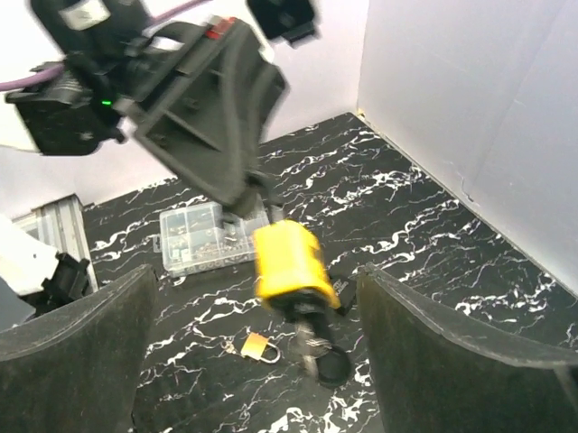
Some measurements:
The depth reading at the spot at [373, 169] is 0.886 m.
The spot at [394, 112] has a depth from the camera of 0.931 m.
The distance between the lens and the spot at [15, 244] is 0.479 m.
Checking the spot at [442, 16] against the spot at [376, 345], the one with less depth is the spot at [376, 345].
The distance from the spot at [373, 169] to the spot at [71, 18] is 0.718 m.
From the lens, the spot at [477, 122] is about 0.734 m away.
